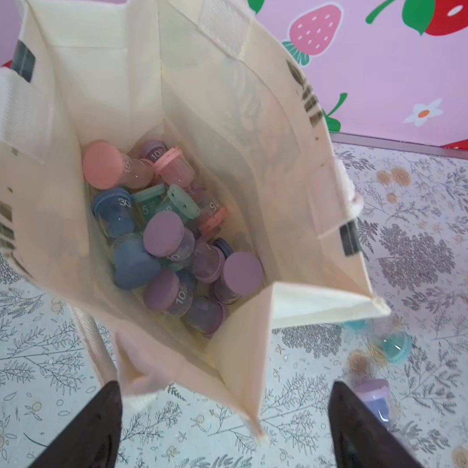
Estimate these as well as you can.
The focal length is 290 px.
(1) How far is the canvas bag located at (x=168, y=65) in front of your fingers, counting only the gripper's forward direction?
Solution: About 24 centimetres along the axis.
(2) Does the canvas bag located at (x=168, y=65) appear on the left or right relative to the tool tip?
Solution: Left!
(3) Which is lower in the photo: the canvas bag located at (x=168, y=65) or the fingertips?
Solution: The fingertips are lower in the photo.
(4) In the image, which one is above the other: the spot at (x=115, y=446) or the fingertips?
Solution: In the image, the fingertips are above the spot at (x=115, y=446).
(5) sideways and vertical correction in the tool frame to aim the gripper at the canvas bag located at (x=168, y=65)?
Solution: It's 6 centimetres left and 9 centimetres up in the gripper's frame.
